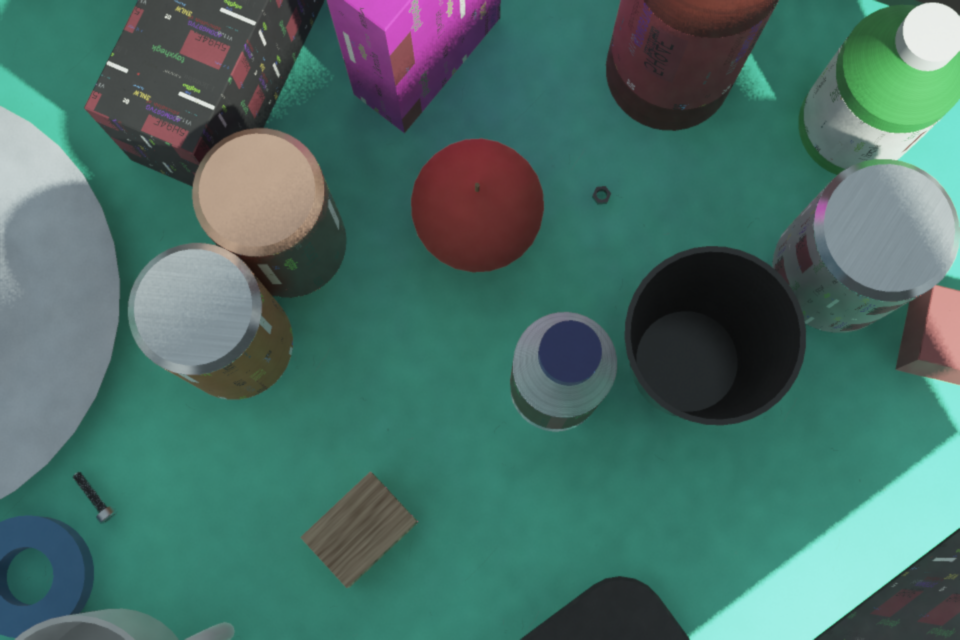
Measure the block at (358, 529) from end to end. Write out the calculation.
Real span ≈ 5.2 cm
Edge pixels: (324, 562), (394, 497)
Apparent span = √((394 - 324)² + (562 - 497)²) = 96 px
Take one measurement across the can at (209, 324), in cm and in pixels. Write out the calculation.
Real span ≈ 6.4 cm
Edge pixels: (179, 376), (246, 265)
Apparent span = √((246 - 179)² + (376 - 265)²) = 130 px
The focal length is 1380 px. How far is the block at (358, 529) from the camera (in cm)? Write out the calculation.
Distance from the camera = focal length × real span / apparent span = 1380 × 5.2 / 96 = 74.8 cm
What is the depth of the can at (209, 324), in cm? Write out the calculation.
Distance from the camera = focal length × real span / apparent span = 1380 × 6.4 / 130 = 67.9 cm
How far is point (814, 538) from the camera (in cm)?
77.6
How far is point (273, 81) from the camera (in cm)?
79.5
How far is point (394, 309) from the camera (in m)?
0.80
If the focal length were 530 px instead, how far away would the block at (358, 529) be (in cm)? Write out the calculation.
Distance from the camera = focal length × real span / apparent span = 530 × 5.2 / 96 = 28.7 cm
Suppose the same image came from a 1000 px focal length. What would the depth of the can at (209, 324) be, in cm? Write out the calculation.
Distance from the camera = focal length × real span / apparent span = 1000 × 6.4 / 130 = 49.2 cm
